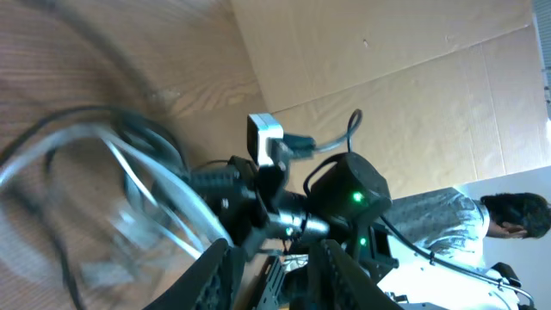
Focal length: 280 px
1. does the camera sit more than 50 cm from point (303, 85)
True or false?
true
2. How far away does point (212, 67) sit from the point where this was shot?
68.3 cm
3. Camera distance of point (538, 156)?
80.9 cm
